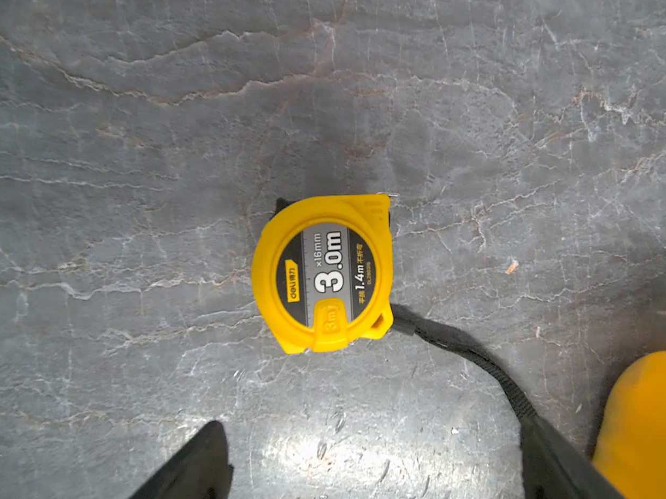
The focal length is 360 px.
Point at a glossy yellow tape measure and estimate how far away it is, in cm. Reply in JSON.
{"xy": [324, 252], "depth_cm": 14.2}
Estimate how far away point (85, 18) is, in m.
0.147
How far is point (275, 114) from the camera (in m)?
0.165
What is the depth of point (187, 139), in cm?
15.8
